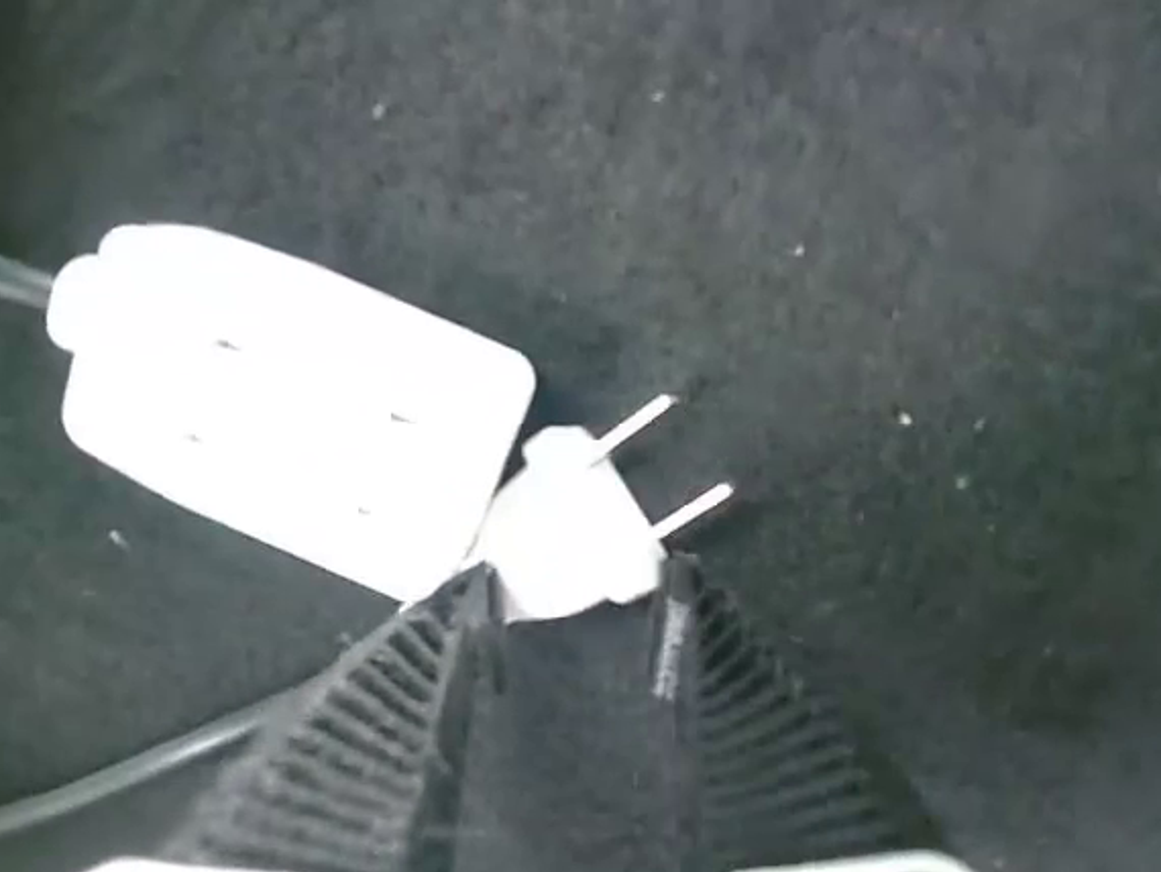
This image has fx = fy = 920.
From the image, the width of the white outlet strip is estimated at 3 centimetres.
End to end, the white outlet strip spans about 6 centimetres.
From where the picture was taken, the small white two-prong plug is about 12 centimetres away.
